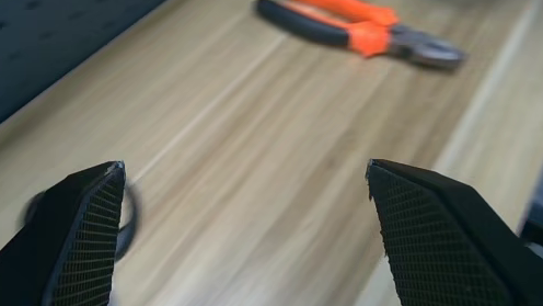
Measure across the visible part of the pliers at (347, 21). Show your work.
Real size ≈ 14.1 cm
Opposite edges: (284, 1), (462, 60)
Size in pixels = √((462 − 284)² + (60 − 1)²) = 188 px
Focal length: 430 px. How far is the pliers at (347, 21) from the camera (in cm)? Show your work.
Distance = focal length × real size ÷ size in pixels = 430 × 14.1 ÷ 188 = 32.2 cm
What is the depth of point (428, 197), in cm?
7.8
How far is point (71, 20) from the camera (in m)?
0.28
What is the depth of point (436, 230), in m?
0.07
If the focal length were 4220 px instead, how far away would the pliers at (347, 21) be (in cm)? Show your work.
Distance = focal length × real size ÷ size in pixels = 4220 × 14.1 ÷ 188 = 316.5 cm
